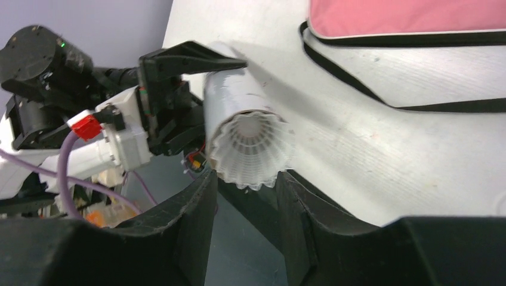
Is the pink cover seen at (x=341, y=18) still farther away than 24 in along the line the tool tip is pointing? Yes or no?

no

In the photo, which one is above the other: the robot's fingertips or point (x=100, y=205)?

The robot's fingertips appear above point (x=100, y=205) in the photo.

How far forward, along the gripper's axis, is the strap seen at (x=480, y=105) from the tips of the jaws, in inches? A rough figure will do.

Estimated 6 in.

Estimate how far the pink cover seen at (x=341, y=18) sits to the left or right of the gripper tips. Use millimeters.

I'd say 136 mm to the right.

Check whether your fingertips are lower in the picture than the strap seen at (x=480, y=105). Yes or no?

Yes.

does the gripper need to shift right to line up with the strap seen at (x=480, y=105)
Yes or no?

yes

